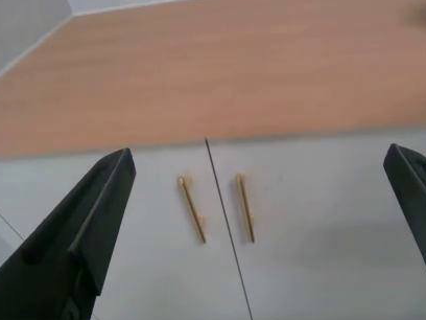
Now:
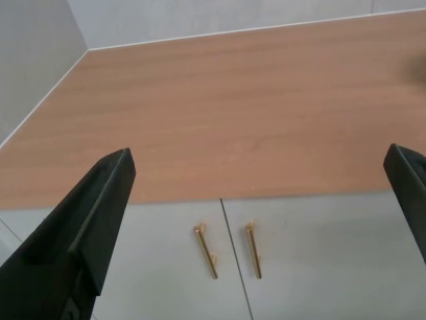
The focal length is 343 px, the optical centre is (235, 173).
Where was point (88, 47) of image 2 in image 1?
[73, 12]
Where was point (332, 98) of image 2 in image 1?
[332, 42]
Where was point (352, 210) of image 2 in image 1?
[356, 155]
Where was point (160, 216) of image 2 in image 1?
[139, 166]
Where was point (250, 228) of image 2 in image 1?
[240, 179]
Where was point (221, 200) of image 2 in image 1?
[207, 142]
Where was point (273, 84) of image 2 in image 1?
[267, 33]
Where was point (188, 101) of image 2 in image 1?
[175, 52]
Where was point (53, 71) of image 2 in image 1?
[33, 30]
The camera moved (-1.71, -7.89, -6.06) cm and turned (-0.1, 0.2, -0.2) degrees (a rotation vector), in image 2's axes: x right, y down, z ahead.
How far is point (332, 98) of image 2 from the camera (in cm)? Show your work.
In image 1: (332, 42)
Lens distortion: small
Corrected for the turn = (332, 42) rotated by (0.1, -0.2, 0.2) degrees = (331, 42)
Disparity in y = 42 - 98 = -56 px
Pixels from centre = 42 - 173 = -131 px
Depth = (focal length * move down - pixels from centre * move ahead) / disparity = (343 * (-7.89) - (-131) * (-6.06)) / (-56) = (-2706.27 - 793.86) / (-56) = -3500.13 / (-56) = 62.5 cm
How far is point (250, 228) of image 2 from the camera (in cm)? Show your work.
In image 1: (240, 179)
Lens distortion: small
Corrected for the turn = (240, 179) rotated by (0.1, -0.2, 0.2) degrees = (239, 178)
Disparity in y = 178 - 228 = -50 px
Pixels from centre = 178 - 173 = 5 px
Depth = (focal length * move down - pixels from centre * move ahead) / disparity = (343 * (-7.89) - 5 * (-6.06)) / (-50) = (-2706.27 - (-30.3)) / (-50) = -2675.97 / (-50) = 53.5 cm
